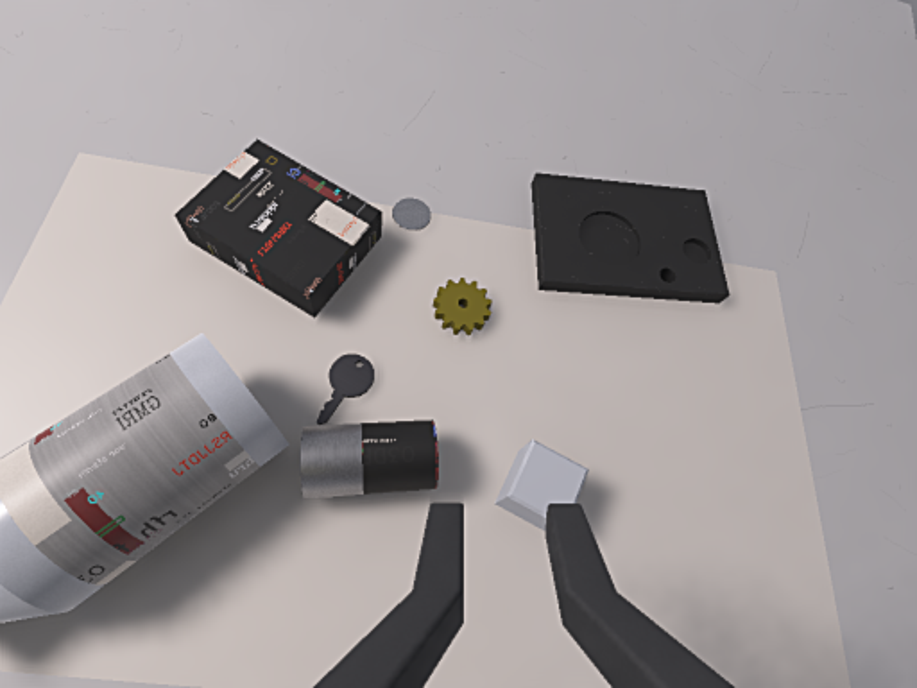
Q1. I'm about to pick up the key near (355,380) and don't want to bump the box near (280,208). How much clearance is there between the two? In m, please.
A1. Approx. 0.028 m.

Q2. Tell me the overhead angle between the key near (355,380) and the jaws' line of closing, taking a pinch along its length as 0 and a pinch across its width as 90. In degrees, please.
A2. Approx. 83°.

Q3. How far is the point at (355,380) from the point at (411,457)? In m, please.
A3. Approx. 0.061 m.

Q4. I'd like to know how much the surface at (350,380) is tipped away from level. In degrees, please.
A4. Approx. 0°.

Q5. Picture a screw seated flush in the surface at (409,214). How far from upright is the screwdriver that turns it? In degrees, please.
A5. Approx. 0°.

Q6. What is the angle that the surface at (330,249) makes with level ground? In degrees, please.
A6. Approx. 0°.

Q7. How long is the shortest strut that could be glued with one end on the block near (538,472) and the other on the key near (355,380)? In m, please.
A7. Approx. 0.085 m.

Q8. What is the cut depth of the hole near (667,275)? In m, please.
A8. Approx. 0.010 m.

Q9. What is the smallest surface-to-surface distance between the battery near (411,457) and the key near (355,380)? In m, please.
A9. Approx. 0.009 m.

